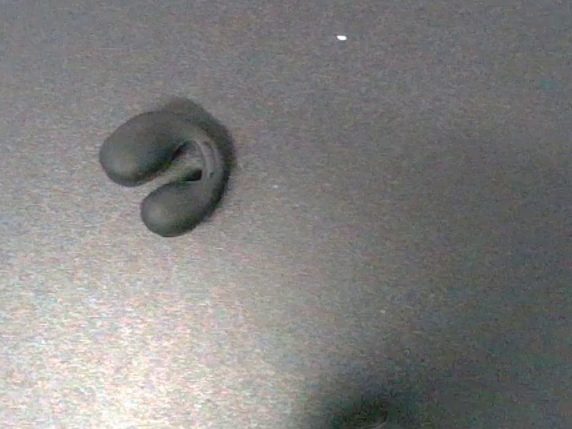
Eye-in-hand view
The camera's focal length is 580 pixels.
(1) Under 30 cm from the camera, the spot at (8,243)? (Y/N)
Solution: Y
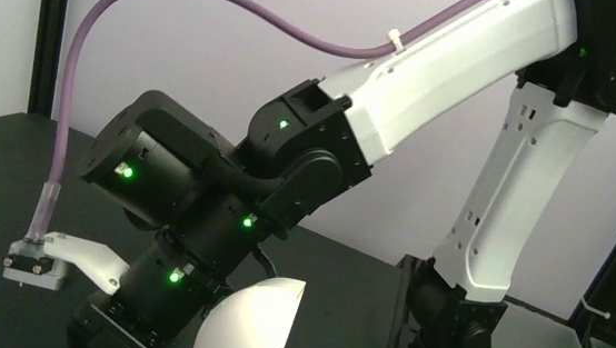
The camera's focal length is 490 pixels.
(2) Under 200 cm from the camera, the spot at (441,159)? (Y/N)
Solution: Y
